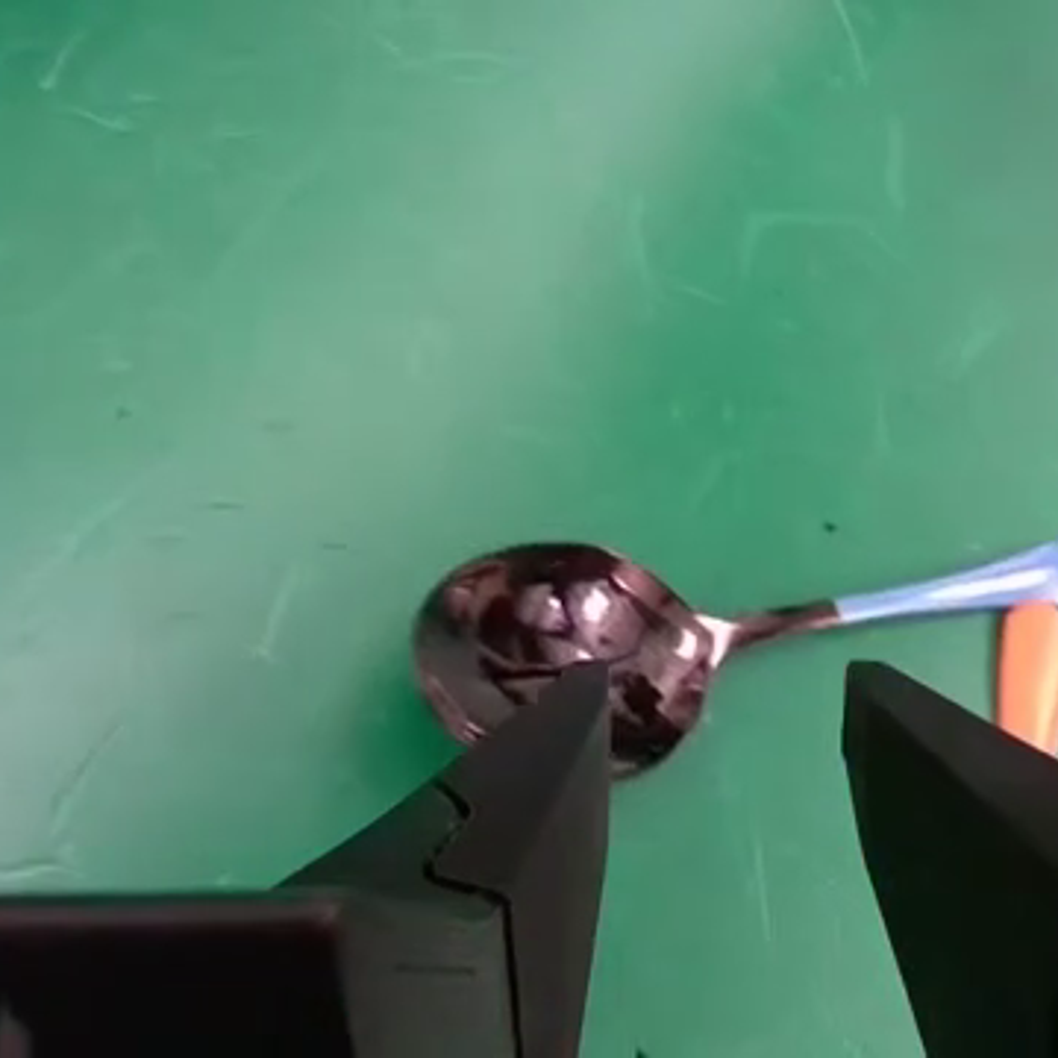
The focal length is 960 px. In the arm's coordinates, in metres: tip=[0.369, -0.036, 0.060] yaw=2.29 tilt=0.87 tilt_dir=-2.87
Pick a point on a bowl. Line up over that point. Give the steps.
Bowl: at (559, 630)
Spot straight below the gripper: (548, 779)
Gap right in the picture ≈ -0.011 m
Gap up in the picture ≈ 0.015 m
Picture right, in the arm's axes = (cos(yaw), sin(yaw)) = (cos(2.29), sin(2.29)) = (-0.659, 0.752)
Picture up, in the arm's axes = (-sin(yaw), cos(yaw)) = (-0.752, -0.659)
Move = gap right · picture right + gap up · picture up = -0.011 · (-0.659, 0.752) + 0.015 · (-0.752, -0.659) = (-0.004, -0.018) m
Target = tip + move = (0.369, -0.036) + (-0.004, -0.018) = (0.365, -0.054) m
Distance to move = √((-0.004)² + (-0.018)²) = 0.018 m
Lined up to begin with (within 0.02 m)? 0.018 < 0.02, so yes
